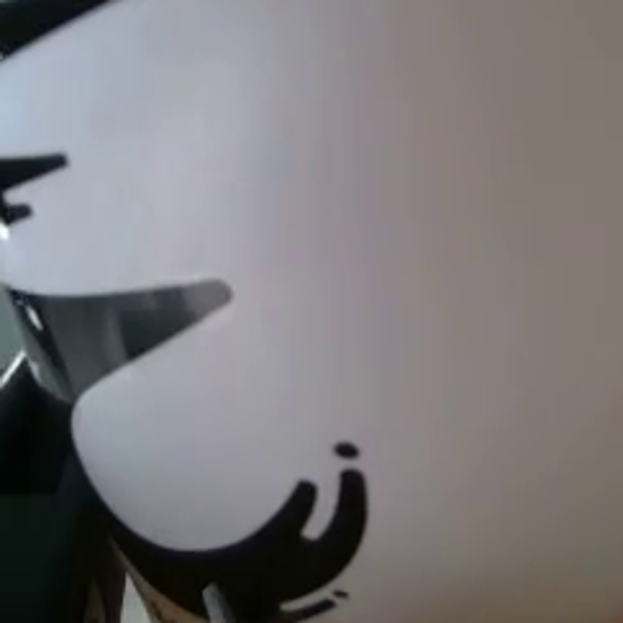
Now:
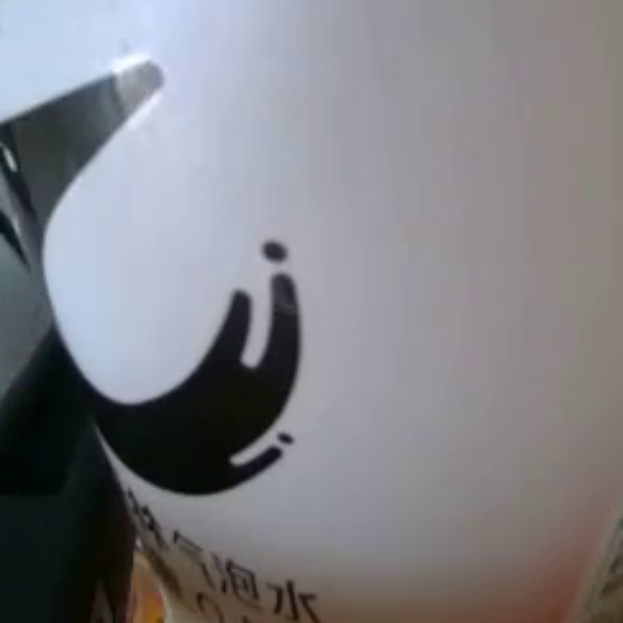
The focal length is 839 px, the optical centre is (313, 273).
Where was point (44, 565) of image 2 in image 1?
on the gripper
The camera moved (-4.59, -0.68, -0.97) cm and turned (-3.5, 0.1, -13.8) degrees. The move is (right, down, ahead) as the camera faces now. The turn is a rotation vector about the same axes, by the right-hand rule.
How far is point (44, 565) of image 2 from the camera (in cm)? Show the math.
In image 1: it moves with the camera, so can't triangulate
Depth ~ 7.4 cm
